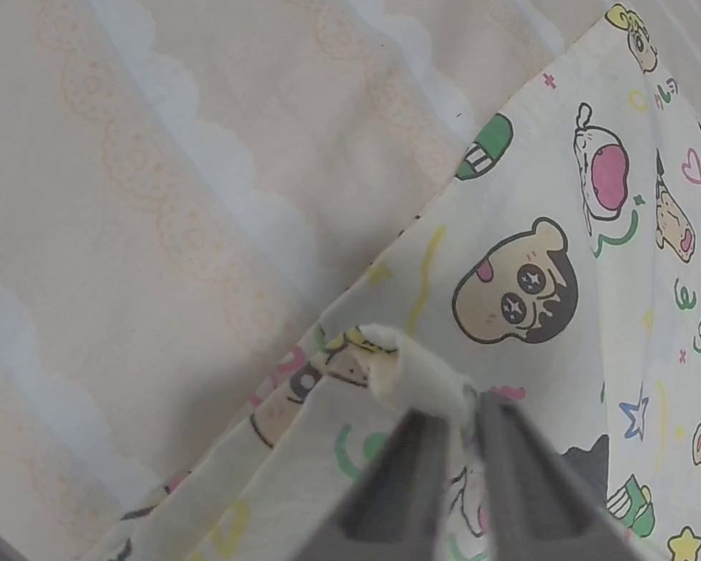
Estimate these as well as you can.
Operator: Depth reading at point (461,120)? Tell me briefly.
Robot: 4.8 inches or so.
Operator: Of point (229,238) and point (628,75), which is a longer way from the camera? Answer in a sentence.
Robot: Point (628,75), it's more distant.
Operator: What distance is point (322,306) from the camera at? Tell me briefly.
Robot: 4.3 inches.
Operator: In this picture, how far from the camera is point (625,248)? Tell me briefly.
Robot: Looks like 5.0 inches.
